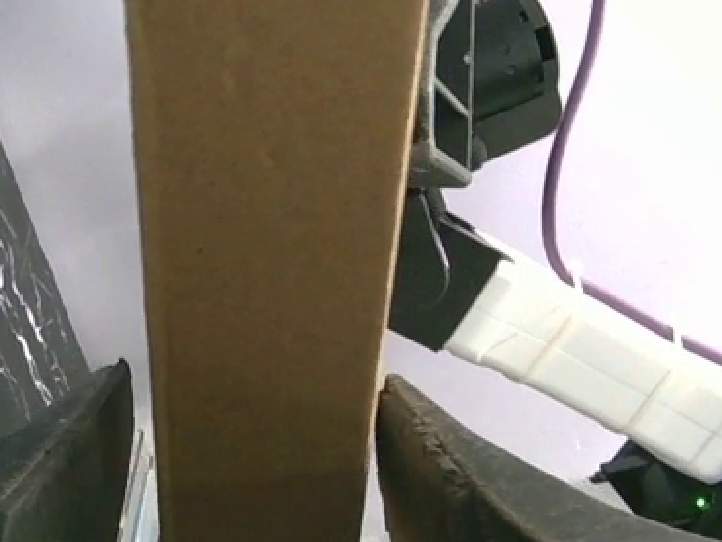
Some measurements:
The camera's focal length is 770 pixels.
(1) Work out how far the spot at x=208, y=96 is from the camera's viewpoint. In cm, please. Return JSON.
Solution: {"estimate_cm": 8.1}
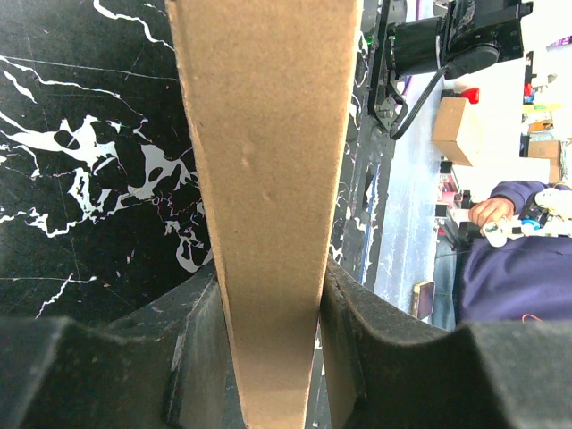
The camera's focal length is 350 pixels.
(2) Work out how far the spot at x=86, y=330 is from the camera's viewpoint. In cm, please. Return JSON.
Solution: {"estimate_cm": 4.0}
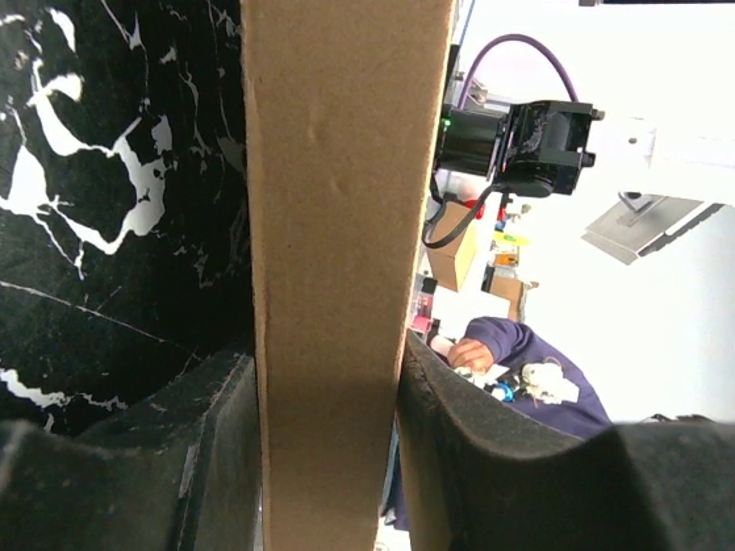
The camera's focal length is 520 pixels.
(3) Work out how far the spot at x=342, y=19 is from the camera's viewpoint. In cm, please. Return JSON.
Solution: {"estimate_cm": 7.3}
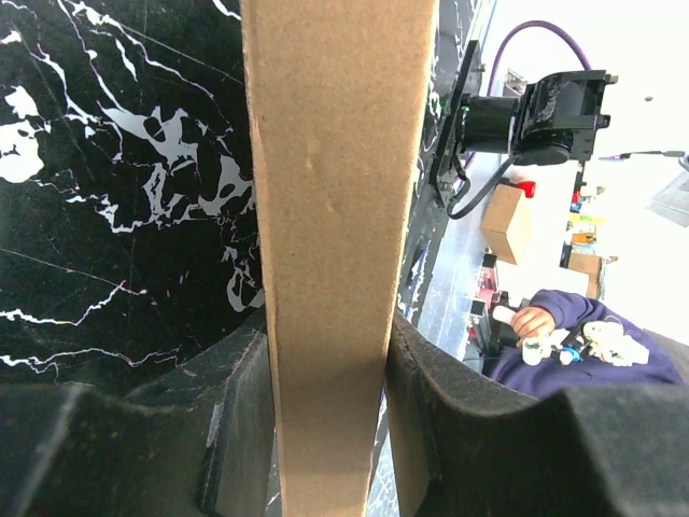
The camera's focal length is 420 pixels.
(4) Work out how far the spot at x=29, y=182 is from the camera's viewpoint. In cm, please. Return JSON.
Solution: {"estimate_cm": 11.5}
